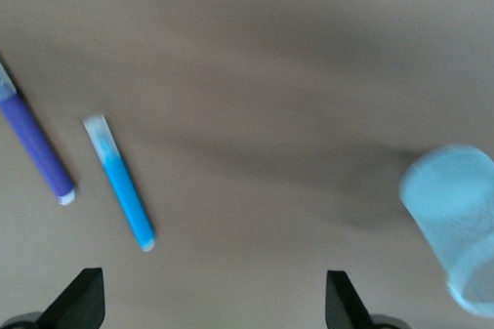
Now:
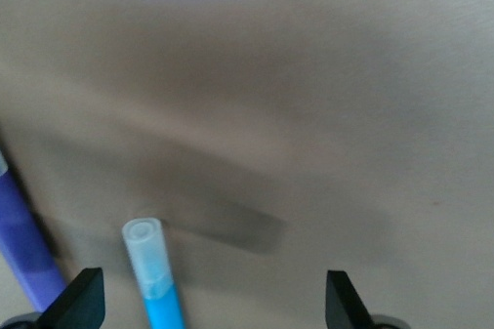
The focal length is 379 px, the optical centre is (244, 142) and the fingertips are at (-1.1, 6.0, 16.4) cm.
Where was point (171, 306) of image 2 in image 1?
[123, 174]
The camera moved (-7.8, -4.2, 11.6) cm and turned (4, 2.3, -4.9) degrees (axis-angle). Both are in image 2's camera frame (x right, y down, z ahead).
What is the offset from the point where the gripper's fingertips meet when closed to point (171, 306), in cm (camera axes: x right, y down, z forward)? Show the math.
Same point in image 1: (123, 174)
Lens distortion: small
Corrected for the turn = (123, 174) rotated by (-4, -2.3, 4.9) degrees = (102, 190)
Shift in y = 190 - 306 = -116 px
Pixels from centre = 190 - 142 = 48 px
Depth = (focal length × move down - pixels from centre × move ahead) / shift = (379 × (-4.2) - 48 × 11.6) / (-116) = (-1591.8 - 556.8) / (-116) = -2148.6 / (-116) = 18.5 cm
Right of the camera = (x - centre x) × depth / focal length = (171 - 244) × 18.5 / 379 = -3.6 cm
Down from the camera = (y - centre y) × depth / focal length = (306 - 142) × 18.5 / 379 = 8.0 cm
Offset = (right, down, depth) - fingertips = (-3.6, 8.0, 18.5) - (-1.1, 6.0, 16.4) = (-2.5, 2.0, 2.1) cm
Would closing now pinch that exact spot? no
